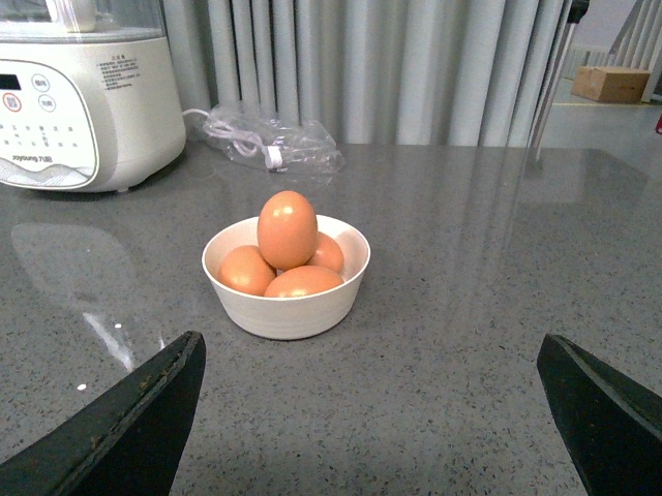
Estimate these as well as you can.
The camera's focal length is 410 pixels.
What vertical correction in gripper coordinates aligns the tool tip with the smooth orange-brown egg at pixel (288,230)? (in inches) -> Go 2.2 inches down.
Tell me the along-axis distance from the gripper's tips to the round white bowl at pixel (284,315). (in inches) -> Looks like 5.0 inches.
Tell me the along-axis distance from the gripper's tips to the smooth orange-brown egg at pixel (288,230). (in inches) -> Looks like 6.7 inches.
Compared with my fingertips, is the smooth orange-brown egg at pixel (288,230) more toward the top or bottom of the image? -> The smooth orange-brown egg at pixel (288,230) is nearer the top of the image than the fingertips.
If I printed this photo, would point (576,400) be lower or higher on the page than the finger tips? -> Point (576,400) is lower in the photo.
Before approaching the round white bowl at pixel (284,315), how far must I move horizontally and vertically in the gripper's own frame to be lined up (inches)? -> You'd move 1.5 inches left and 3.6 inches down.
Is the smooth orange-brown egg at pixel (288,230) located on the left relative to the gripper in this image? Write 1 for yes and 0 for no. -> 1
